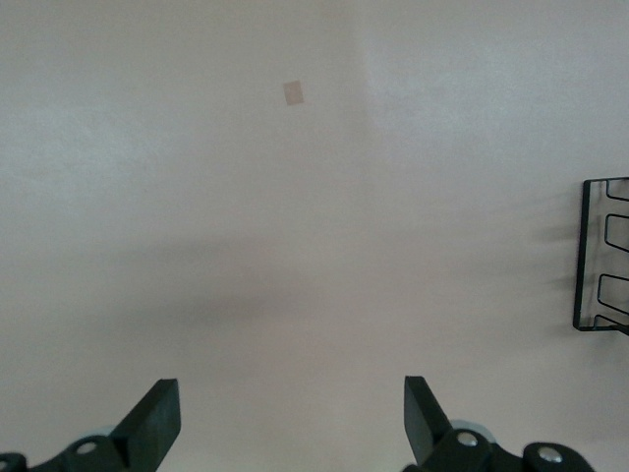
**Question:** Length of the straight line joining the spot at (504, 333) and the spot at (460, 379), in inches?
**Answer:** ~3.9 in

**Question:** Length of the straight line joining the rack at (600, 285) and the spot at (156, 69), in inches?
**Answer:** ~27.9 in

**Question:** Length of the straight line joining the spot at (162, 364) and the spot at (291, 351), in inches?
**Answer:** ~8.1 in

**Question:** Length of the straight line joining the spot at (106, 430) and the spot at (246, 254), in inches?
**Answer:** ~15.2 in

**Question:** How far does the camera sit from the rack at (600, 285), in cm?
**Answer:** ~56.3 cm

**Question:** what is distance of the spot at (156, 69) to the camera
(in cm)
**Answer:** ~51.5 cm

